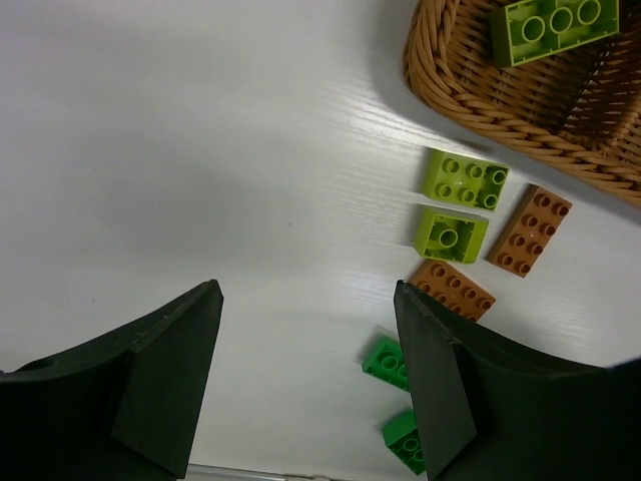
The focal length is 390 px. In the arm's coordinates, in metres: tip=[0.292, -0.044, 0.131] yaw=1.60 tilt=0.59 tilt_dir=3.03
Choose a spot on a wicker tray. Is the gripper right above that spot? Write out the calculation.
Wicker tray: pixel (564, 109)
Going straight down, the gripper lands at: (295, 217)
Gap right in the picture: about 0.177 m
Gap up in the picture: about 0.070 m
Picture right, in the arm's axes = (cos(yaw), sin(yaw)) = (cos(1.60), sin(1.60)) = (-0.029, 1.000)
Picture up, in the arm's axes = (-sin(yaw), cos(yaw)) = (-1.000, -0.029)
Move = gap right * picture right + gap up * picture up = 0.177 * (-0.029, 1.000) + 0.070 * (-1.000, -0.029) = (-0.075, 0.175) m
Target = tip + move = (0.292, -0.044) + (-0.075, 0.175) = (0.217, 0.131) m
Length of the move = sqrt((-0.075)^2 + 0.175^2) = 0.190 m
Lined up (within 0.02 m)? 0.190 >= 0.02, so no
